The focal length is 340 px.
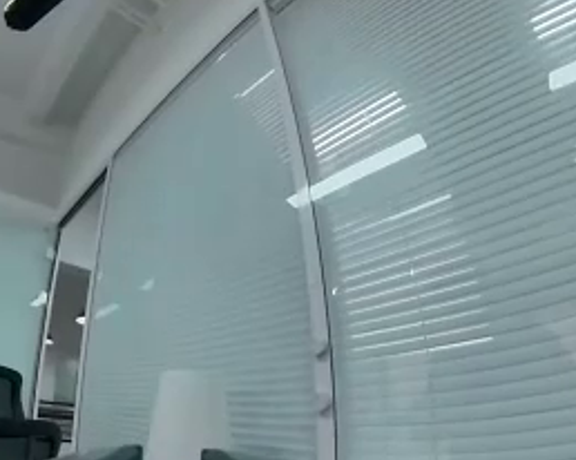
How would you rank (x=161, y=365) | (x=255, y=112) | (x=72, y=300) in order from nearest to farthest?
(x=161, y=365), (x=255, y=112), (x=72, y=300)

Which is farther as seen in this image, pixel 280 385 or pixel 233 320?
pixel 233 320

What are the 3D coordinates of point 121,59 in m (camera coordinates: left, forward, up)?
(1.167, 2.262, 1.359)

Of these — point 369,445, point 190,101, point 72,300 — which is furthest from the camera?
point 72,300

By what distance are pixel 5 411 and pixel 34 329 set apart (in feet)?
4.995

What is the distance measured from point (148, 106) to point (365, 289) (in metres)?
1.409

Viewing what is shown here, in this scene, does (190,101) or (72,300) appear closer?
(190,101)

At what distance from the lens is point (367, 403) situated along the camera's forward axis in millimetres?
522

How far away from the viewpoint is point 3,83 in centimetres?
206.8

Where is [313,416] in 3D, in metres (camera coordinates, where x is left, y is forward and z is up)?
(-0.061, 0.561, -0.327)

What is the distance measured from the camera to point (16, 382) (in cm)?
58.9

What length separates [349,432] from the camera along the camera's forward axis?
0.513 meters

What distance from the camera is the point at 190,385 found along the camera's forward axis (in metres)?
0.481

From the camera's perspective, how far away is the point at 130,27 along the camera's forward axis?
6.994ft

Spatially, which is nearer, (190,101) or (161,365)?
(161,365)

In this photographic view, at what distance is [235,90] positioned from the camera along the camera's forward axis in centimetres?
110.6

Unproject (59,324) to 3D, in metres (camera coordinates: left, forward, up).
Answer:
(1.505, 1.820, -0.617)

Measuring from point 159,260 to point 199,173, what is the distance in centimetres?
31.7

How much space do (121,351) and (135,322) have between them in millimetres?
124

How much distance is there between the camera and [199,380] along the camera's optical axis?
0.490 metres

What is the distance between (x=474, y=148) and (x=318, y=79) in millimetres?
451

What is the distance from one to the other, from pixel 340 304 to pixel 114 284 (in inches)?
37.20

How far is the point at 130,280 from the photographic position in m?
1.112
